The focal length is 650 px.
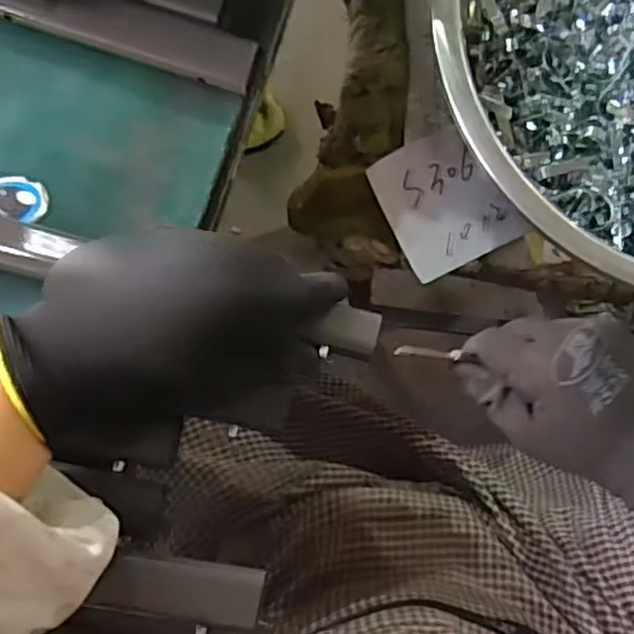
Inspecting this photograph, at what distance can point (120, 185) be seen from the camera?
0.407 m

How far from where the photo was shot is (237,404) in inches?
13.74

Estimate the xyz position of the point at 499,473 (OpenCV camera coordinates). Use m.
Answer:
(0.152, 0.129, 0.506)

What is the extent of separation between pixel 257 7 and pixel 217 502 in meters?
0.335

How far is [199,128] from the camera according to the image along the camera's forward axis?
1.334ft

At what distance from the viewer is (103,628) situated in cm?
32.8

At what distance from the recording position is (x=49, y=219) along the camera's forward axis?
40.2cm

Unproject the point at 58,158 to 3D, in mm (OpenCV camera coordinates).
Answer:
(-133, -82, 410)

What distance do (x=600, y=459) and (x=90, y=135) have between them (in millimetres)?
329

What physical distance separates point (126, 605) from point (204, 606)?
3.4cm

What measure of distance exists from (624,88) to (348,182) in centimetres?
21.6

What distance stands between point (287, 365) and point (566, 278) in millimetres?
284

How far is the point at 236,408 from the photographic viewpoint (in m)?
0.349

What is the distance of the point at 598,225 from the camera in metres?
0.451

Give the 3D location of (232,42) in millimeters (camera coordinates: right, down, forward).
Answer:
(-39, -147, 398)

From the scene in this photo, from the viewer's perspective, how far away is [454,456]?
524 millimetres

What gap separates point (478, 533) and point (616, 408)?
0.197 meters

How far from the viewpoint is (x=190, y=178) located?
0.401m
